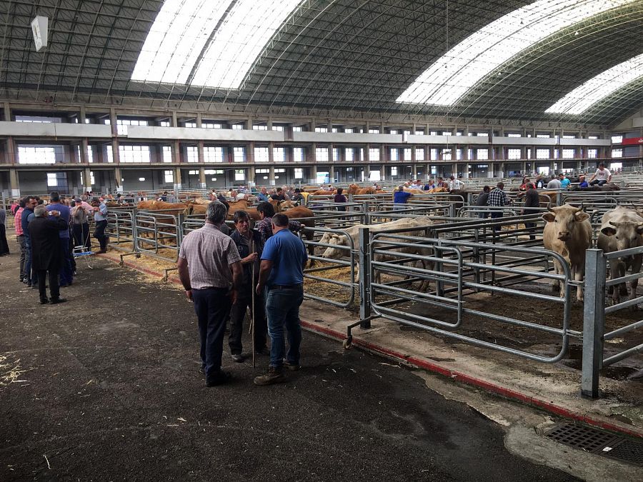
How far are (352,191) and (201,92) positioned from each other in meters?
34.7

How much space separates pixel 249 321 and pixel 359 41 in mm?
49476

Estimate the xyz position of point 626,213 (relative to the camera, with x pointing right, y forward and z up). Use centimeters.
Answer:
(507, 852, 46)

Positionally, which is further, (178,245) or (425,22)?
(425,22)

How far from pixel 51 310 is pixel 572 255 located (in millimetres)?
9786

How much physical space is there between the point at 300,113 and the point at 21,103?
31.1 meters

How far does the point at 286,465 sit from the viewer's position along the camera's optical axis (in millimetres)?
4238

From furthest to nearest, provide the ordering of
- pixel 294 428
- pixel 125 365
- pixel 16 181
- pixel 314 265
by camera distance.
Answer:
pixel 16 181 > pixel 314 265 > pixel 125 365 > pixel 294 428

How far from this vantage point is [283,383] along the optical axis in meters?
6.00

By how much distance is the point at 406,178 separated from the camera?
2963 inches

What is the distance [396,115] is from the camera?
2928 inches

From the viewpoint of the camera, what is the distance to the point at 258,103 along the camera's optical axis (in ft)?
202

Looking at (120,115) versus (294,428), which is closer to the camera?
(294,428)

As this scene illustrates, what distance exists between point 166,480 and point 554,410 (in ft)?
11.9

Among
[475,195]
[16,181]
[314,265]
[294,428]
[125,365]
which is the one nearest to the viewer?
[294,428]

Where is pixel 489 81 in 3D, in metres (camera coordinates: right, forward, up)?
(22.70, 69.25, 21.60)

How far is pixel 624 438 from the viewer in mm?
4461

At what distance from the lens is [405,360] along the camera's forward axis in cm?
649

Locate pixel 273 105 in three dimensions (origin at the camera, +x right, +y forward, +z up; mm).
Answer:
(-5818, 62844, 16623)

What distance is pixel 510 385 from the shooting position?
552cm

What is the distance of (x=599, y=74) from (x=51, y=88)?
70.4 meters

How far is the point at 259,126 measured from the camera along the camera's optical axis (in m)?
64.6

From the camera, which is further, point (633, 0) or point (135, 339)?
point (633, 0)
